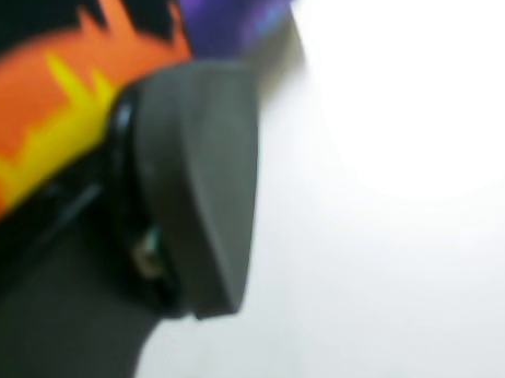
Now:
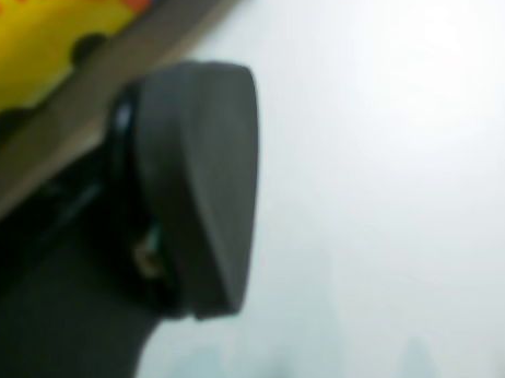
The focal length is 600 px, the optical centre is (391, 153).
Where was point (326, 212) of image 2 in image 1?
[322, 243]
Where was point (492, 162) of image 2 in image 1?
[482, 198]
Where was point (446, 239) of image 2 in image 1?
[437, 272]
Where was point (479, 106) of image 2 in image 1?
[470, 144]
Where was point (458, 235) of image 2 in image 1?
[448, 268]
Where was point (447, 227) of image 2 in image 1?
[438, 260]
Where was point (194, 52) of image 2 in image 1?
hidden
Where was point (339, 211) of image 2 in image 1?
[334, 242]
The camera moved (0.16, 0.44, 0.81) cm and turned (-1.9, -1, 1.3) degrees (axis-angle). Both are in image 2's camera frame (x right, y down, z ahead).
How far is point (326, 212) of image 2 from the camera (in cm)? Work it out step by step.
Same point in image 1: (322, 243)
Lens distortion: small
Corrected for the turn = (322, 243) rotated by (1.9, 1, -1.3) degrees = (335, 224)
Disparity in y = 224 - 212 = 12 px
Pixels from centre = 224 - 153 = 71 px
Depth = (focal length · move down - pixels from centre · move ahead) / disparity = (600 · 0.44 - 71 · 0.81) / 12 = (264 - 57.51) / 12 = 206.49 / 12 = 17.2 cm
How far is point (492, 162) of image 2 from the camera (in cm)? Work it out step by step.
Same point in image 1: (482, 198)
Lens distortion: small
Corrected for the turn = (482, 198) rotated by (1.9, 1, -1.3) degrees = (493, 176)
Disparity in y = 176 - 162 = 14 px
Pixels from centre = 176 - 153 = 23 px
Depth = (focal length · move down - pixels from centre · move ahead) / disparity = (600 · 0.44 - 23 · 0.81) / 14 = (264 - 18.63) / 14 = 245.37 / 14 = 17.5 cm
